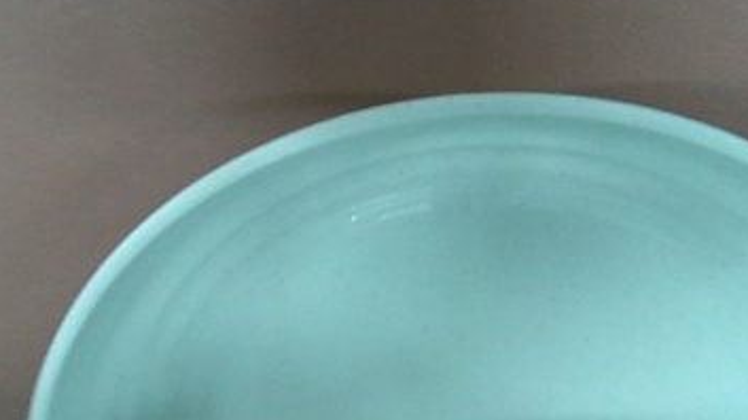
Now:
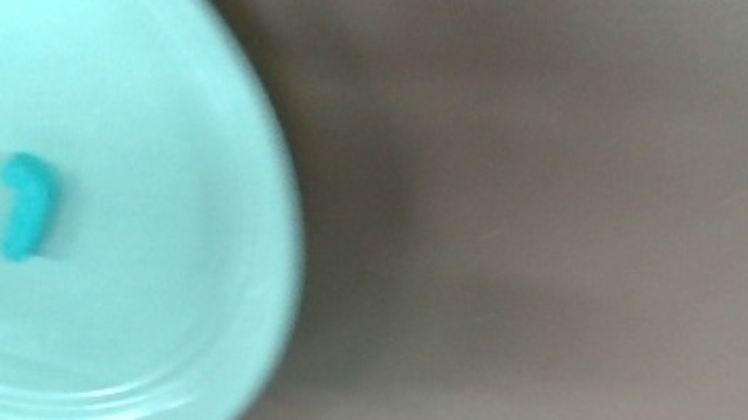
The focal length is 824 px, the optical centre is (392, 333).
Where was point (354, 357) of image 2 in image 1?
out of view
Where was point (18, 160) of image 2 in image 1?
out of view
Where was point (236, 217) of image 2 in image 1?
out of view
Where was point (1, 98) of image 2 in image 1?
[520, 391]
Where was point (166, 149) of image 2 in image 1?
[734, 415]
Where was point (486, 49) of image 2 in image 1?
out of view
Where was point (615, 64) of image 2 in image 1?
out of view
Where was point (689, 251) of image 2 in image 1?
out of view
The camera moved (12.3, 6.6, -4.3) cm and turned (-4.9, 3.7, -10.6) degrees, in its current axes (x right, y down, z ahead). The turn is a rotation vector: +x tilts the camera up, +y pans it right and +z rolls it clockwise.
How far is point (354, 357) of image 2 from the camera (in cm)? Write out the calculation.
In image 1: out of view, so can't triangulate
Depth by eye ≈ 26.7 cm
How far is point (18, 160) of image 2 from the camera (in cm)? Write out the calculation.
In image 1: out of view, so can't triangulate
Depth by eye ≈ 23.2 cm
